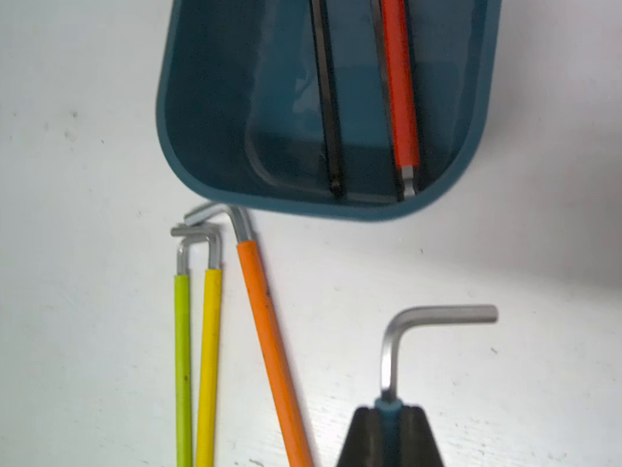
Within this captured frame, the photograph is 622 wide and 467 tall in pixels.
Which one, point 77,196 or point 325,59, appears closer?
point 325,59

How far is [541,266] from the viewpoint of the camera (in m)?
0.195

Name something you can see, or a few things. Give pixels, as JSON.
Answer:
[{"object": "blue-sleeved hex key", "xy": [386, 359]}]

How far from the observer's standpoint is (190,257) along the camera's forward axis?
0.923ft

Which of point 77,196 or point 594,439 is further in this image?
point 77,196

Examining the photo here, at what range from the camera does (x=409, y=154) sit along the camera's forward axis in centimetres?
20.3

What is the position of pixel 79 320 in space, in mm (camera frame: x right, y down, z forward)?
(-157, 55, 311)

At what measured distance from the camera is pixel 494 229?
204 mm

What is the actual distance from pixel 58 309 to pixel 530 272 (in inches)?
12.57

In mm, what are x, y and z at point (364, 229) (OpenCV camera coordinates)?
(34, -2, 232)

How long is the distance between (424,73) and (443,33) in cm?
2.6

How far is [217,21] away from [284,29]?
0.047 m

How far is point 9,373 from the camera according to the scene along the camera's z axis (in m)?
0.330

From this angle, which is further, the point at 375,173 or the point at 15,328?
the point at 15,328

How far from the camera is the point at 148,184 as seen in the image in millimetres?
299

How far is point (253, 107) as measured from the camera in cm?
26.3

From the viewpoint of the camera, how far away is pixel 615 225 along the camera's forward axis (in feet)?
0.600

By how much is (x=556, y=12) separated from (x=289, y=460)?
0.929 ft
